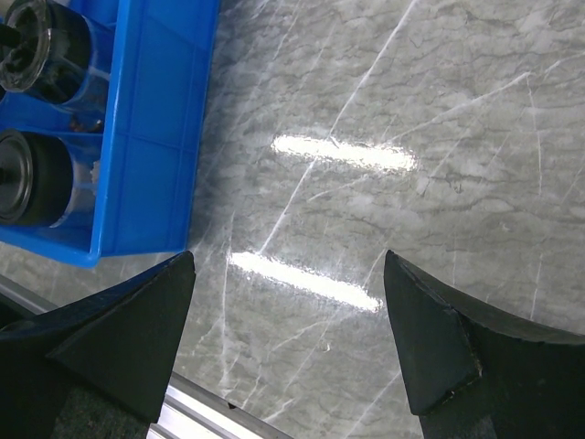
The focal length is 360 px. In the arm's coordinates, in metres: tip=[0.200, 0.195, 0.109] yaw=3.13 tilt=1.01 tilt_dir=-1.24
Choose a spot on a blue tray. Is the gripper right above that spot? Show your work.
Blue tray: at (163, 45)
Spot straight below the gripper: (363, 252)
Offset right in the picture ≈ -0.123 m
Offset up in the picture ≈ 0.143 m
Picture right, in the arm's axes = (cos(yaw), sin(yaw)) = (cos(3.13), sin(3.13)) = (-1.000, 0.012)
Picture up, in the arm's axes = (-sin(yaw), cos(yaw)) = (-0.012, -1.000)
Move = offset right × picture right + offset up × picture up = -0.123 × (-1.000, 0.012) + 0.143 × (-0.012, -1.000) = (0.121, -0.144) m
Target = tip + move = (0.200, 0.195) + (0.121, -0.144) = (0.321, 0.051) m
Distance to move = √(0.121² + (-0.144)²) = 0.188 m
Lined up (within 0.02 m)? 0.188 ≥ 0.02, so no
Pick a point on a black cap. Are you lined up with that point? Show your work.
Black cap: at (35, 160)
Spot straight below the gripper: (363, 252)
Offset right in the picture ≈ -0.166 m
Offset up in the picture ≈ 0.055 m
Picture right, in the arm's axes = (cos(yaw), sin(yaw)) = (cos(3.13), sin(3.13)) = (-1.000, 0.012)
Picture up, in the arm's axes = (-sin(yaw), cos(yaw)) = (-0.012, -1.000)
Move = offset right × picture right + offset up × picture up = -0.166 × (-1.000, 0.012) + 0.055 × (-0.012, -1.000) = (0.165, -0.057) m
Target = tip + move = (0.200, 0.195) + (0.165, -0.057) = (0.365, 0.138) m
Distance to move = √(0.165² + (-0.057)²) = 0.175 m
Lined up (within 0.02 m)? 0.175 ≥ 0.02, so no
